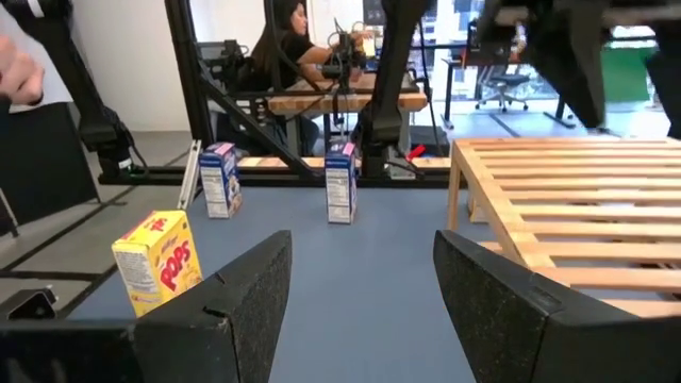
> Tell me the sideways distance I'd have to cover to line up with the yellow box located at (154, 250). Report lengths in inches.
left 7.4
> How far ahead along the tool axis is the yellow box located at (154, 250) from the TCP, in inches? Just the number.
7.7
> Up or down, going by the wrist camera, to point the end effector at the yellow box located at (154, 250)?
down
